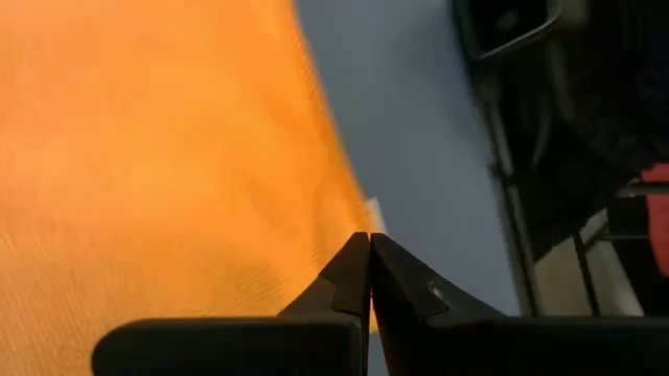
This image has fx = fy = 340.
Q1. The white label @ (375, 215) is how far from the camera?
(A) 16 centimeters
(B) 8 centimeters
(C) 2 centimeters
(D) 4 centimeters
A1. (A)

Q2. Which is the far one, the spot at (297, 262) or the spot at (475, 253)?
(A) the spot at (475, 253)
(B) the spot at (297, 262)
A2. (A)

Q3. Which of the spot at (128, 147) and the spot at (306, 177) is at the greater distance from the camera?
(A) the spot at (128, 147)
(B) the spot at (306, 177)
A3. (B)

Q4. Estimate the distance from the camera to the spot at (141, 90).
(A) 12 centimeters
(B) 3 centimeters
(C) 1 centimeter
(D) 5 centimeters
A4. (A)

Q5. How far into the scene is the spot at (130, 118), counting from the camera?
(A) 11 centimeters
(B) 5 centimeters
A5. (A)

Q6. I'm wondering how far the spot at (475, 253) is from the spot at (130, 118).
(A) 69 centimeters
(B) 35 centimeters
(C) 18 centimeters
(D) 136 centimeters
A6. (C)

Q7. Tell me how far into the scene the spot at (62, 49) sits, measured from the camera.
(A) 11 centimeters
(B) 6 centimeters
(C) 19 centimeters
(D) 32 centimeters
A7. (A)

